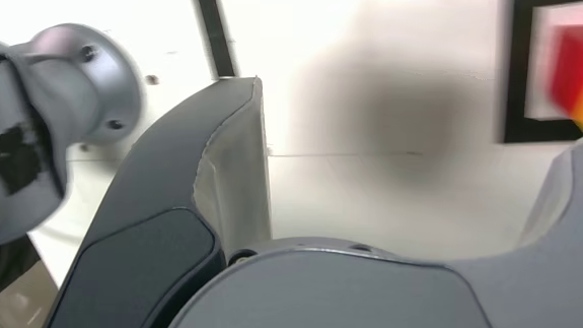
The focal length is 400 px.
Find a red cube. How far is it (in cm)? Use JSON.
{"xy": [567, 72], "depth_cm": 20.9}
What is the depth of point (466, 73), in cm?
24.8
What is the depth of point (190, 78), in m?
0.303
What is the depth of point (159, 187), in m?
0.079
